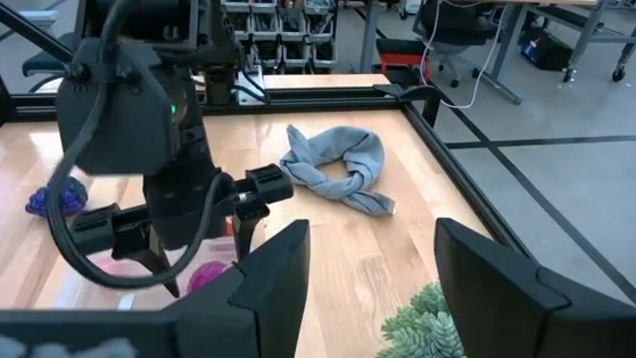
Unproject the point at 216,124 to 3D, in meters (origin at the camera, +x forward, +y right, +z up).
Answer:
(0.683, -0.184, 0.099)

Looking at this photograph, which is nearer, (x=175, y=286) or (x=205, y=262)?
(x=175, y=286)

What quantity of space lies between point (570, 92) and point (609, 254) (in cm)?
202.2

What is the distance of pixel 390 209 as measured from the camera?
1.625ft

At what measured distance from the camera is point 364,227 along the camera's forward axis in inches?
19.43

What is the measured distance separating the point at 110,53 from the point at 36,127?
0.574 m

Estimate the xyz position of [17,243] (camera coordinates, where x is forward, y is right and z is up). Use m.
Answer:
(0.448, -0.351, -0.075)

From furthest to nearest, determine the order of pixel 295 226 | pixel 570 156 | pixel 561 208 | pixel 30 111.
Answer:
pixel 570 156 > pixel 561 208 > pixel 30 111 > pixel 295 226

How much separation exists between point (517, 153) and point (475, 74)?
1.264 metres

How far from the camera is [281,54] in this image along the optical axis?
93.66 inches

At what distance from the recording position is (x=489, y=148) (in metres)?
2.269

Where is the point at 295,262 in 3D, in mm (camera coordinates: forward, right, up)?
(84, -5, -19)

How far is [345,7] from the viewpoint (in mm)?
4867

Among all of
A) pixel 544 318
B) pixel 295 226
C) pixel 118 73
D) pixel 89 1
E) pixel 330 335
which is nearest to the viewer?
pixel 544 318

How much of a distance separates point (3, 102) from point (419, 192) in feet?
2.305

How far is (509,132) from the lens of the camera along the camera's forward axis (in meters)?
2.442

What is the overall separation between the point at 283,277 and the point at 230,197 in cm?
20.7

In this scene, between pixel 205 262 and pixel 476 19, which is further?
pixel 476 19

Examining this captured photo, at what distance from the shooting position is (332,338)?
37.0 cm

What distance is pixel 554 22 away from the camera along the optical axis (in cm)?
373.7

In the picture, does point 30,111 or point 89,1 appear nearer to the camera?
point 89,1

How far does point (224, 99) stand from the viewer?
703 mm

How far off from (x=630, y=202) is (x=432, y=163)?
6.549ft
